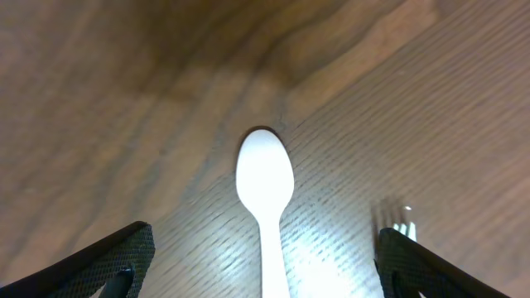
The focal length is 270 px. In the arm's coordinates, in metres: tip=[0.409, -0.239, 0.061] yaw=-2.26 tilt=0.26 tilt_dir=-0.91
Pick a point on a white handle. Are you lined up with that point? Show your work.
White handle: at (269, 282)
Spot straight below the gripper: (256, 187)
Gap right in the picture ≈ 0.009 m
Gap up in the picture ≈ -0.068 m
Picture right, in the arm's axes = (cos(yaw), sin(yaw)) = (cos(-2.26), sin(-2.26)) = (-0.636, -0.772)
Picture up, in the arm's axes = (-sin(yaw), cos(yaw)) = (0.772, -0.636)
Move = gap right · picture right + gap up · picture up = 0.009 · (-0.636, -0.772) + (-0.068) · (0.772, -0.636) = (-0.058, 0.036) m
Target = tip + move = (0.409, -0.239) + (-0.058, 0.036) = (0.351, -0.203) m
Distance to move = √((-0.058)² + 0.036²) = 0.068 m
Lined up (within 0.02 m)? 0.068 ≥ 0.02, so no
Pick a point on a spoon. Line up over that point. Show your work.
Spoon: at (263, 170)
Spot straight below the gripper: (256, 187)
Gap right in the picture ≈ 0.005 m
Gap up in the picture ≈ 0.011 m
Picture right, in the arm's axes = (cos(yaw), sin(yaw)) = (cos(-2.26), sin(-2.26)) = (-0.636, -0.772)
Picture up, in the arm's axes = (-sin(yaw), cos(yaw)) = (0.772, -0.636)
Move = gap right · picture right + gap up · picture up = 0.005 · (-0.636, -0.772) + 0.011 · (0.772, -0.636) = (0.005, -0.011) m
Target = tip + move = (0.409, -0.239) + (0.005, -0.011) = (0.414, -0.250) m
Distance to move = √(0.005² + (-0.011)²) = 0.012 m
Lined up to begin with (within 0.02 m)? 0.012 < 0.02, so yes
